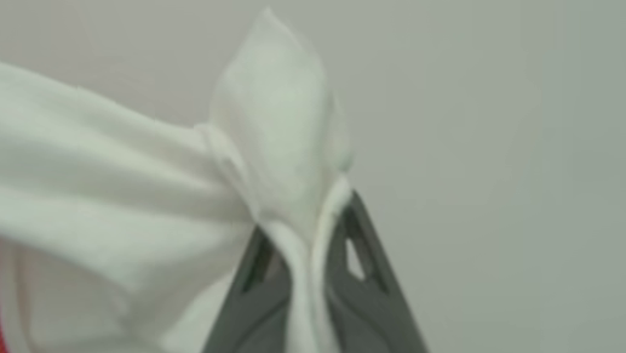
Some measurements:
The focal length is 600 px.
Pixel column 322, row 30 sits 33 centimetres from the camera.
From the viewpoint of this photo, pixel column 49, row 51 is 34 centimetres away.
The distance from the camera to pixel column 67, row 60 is 34 centimetres.
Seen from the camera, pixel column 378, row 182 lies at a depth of 34 centimetres.
